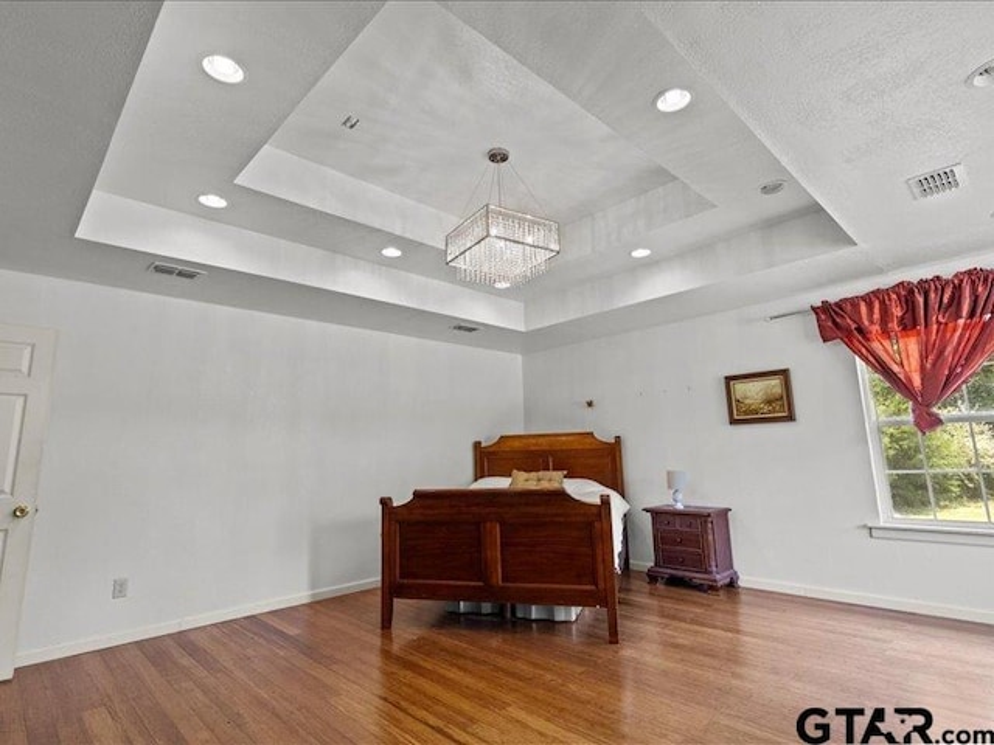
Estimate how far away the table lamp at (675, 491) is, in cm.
468.2
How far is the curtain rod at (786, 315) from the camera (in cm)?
438.7
